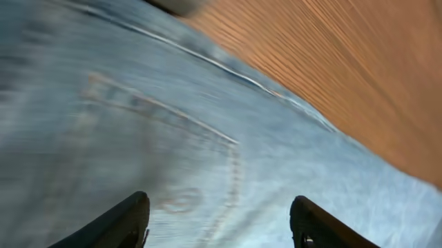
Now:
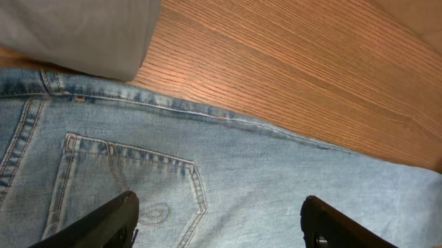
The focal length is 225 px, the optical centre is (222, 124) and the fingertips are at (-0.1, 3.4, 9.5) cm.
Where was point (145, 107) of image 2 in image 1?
[197, 58]
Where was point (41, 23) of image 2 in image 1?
out of view
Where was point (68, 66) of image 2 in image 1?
out of view
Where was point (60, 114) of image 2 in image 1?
[89, 38]
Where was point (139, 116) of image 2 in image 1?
[189, 68]
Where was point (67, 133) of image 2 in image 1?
[92, 70]
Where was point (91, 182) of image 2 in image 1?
[112, 146]
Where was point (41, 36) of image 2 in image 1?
out of view
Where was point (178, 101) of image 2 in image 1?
[236, 61]
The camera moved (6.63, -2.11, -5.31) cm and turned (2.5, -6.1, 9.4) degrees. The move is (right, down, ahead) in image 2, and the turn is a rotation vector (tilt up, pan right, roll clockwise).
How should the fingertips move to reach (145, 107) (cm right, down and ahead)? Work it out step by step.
In image 1: (197, 58)
Lens distortion: small
Without the rotation = (197, 58) rotated by (-2.5, 6.1, -9.4) degrees = (212, 72)
Parallax in x = 212 − 145 = 67 px
Pixels from centre = 212 − 222 = -10 px
Depth = (focal length × move right − pixels from centre × move ahead) / parallax = (225 × 6.63 − (-10) × (-5.31)) / 67 = (1491.75 − 53.1) / 67 = 1438.65 / 67 = 21.5 cm
Right of the camera = (x − centre x) × depth / focal length = (145 − 222) × 21.5 / 225 = -7.4 cm
Down from the camera = (y − centre y) × depth / focal length = (107 − 124) × 21.5 / 225 = -1.6 cm
From the fingertips = (right, down, depth) − fingertips = (-7.4, -1.6, 21.5) − (-0.1, 3.4, 9.5) = (-7.3, -5.0, 12.0) cm
Between the fingers? no
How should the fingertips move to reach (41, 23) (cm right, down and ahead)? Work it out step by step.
In image 1: out of view, so can't triangulate
Depth by eye ≈ 15.7 cm
Right of the camera ≈ -12.8 cm
Down from the camera ≈ -7.2 cm
From the fingertips = (right, down, depth) − fingertips = (-12.8, -7.2, 15.7) − (-0.1, 3.4, 9.5) = (-12.7, -10.6, 6.2) cm
Between the fingers? no
